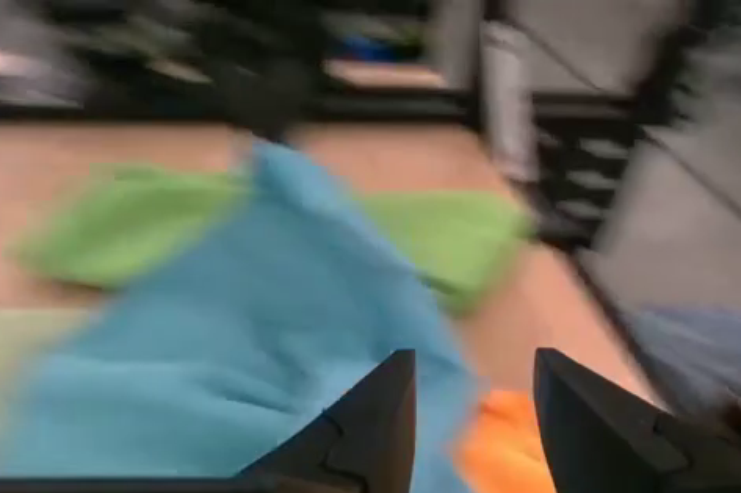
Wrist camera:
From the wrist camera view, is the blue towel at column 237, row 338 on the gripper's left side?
Yes.
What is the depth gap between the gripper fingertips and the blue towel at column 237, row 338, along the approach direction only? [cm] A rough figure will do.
13
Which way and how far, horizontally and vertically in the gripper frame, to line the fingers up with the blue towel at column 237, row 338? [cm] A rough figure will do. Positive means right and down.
-11, 6
